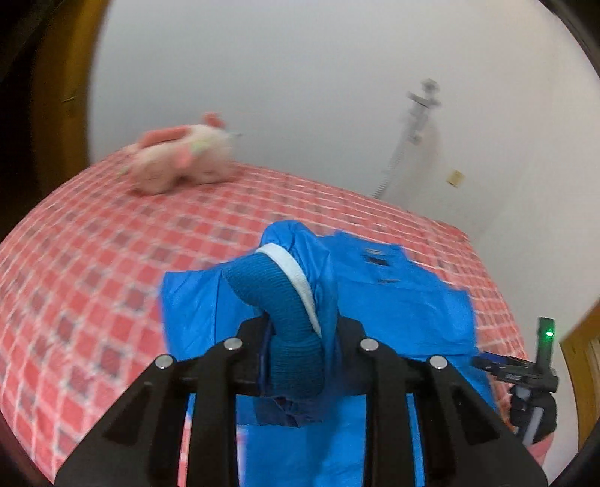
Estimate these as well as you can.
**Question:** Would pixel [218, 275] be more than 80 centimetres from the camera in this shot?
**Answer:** no

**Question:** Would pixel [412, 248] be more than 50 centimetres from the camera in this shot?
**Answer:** yes

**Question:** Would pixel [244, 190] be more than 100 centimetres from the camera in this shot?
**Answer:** no

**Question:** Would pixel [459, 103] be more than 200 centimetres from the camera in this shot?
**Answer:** no

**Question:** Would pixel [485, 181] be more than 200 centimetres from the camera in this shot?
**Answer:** no

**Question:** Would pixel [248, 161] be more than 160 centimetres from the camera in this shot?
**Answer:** no

